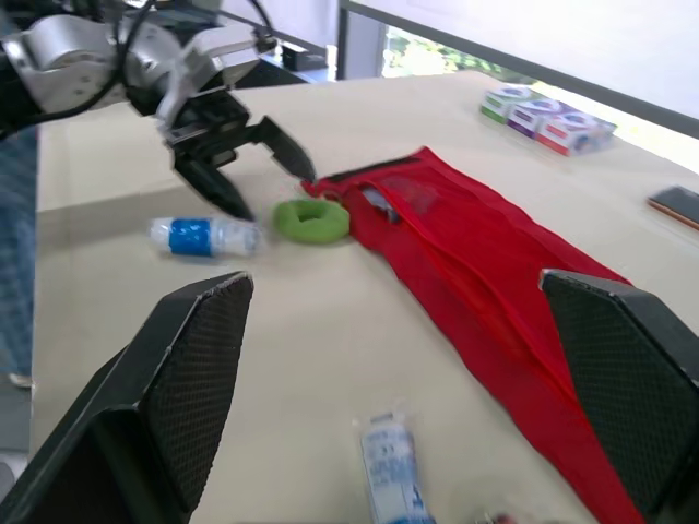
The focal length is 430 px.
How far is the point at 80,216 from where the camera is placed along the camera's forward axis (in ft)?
1.310

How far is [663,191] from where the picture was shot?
499 millimetres

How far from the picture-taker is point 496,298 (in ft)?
1.077

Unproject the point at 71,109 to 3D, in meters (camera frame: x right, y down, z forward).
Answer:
(-0.233, -0.125, 0.345)

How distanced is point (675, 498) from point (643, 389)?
15 mm

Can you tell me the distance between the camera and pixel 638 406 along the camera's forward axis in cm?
6.8

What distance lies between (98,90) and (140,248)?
5.24 inches

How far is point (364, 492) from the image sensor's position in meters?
0.227

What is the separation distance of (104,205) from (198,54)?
0.195 m

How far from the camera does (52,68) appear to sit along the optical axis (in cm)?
31.3

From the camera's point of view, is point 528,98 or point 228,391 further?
point 528,98

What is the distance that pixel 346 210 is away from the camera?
1.364 feet

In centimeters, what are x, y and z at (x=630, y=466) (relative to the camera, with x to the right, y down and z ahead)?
(4.7, 3.5, 7.1)

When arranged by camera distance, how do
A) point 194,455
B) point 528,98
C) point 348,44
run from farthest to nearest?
point 348,44 → point 528,98 → point 194,455

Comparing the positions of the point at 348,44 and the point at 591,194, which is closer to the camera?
the point at 591,194

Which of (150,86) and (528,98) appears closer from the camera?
(150,86)

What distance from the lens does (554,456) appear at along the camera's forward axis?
0.245 metres

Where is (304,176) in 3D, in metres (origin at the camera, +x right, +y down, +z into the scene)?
(-0.048, -0.082, 0.408)

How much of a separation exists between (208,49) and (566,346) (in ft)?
1.024

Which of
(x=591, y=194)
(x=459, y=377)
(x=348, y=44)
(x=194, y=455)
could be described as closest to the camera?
(x=194, y=455)

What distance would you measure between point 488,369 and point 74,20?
40.6 cm

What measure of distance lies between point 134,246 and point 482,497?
33.0 centimetres

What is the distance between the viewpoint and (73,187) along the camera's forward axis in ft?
1.437
